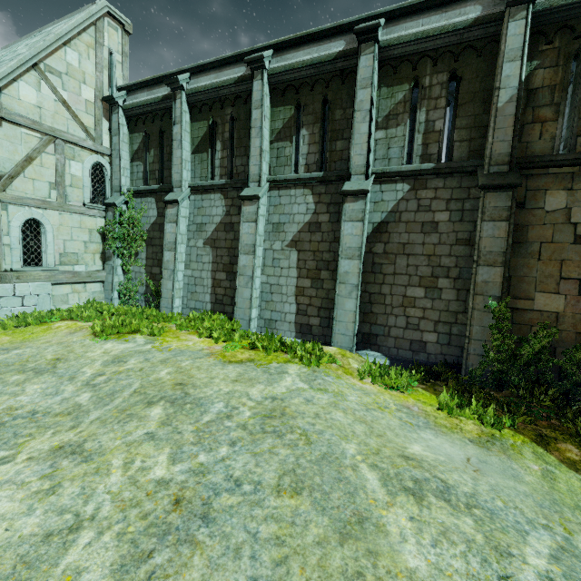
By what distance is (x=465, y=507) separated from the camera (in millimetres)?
3287

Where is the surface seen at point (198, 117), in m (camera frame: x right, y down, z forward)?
(-3.71, -6.97, 11.71)

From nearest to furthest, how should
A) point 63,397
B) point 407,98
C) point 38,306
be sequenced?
point 63,397, point 407,98, point 38,306

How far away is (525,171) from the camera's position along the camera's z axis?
7586 millimetres

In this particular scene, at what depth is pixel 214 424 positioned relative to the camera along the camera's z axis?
14.5 ft

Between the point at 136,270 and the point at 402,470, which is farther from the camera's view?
the point at 136,270

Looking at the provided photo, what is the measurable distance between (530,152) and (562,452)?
278 inches

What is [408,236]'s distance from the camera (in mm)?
8688

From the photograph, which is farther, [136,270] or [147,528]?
[136,270]

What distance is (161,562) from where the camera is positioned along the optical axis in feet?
7.96

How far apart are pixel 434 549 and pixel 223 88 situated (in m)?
13.4

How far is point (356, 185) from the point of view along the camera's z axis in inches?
345

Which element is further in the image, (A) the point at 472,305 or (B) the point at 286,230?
(B) the point at 286,230

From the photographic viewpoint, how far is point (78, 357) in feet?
24.8

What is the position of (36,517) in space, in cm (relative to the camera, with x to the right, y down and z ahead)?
(-242, 217, 277)

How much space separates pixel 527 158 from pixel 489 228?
6.66 ft

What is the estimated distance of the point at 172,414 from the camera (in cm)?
466

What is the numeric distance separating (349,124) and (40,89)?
11.6 meters

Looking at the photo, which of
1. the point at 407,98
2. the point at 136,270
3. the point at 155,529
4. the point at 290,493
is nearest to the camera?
the point at 155,529

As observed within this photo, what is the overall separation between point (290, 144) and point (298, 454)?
31.7 ft

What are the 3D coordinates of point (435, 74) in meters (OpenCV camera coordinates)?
(4.10, -6.11, 8.23)

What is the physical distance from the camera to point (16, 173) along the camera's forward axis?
10.5m

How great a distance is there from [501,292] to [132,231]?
14137 mm
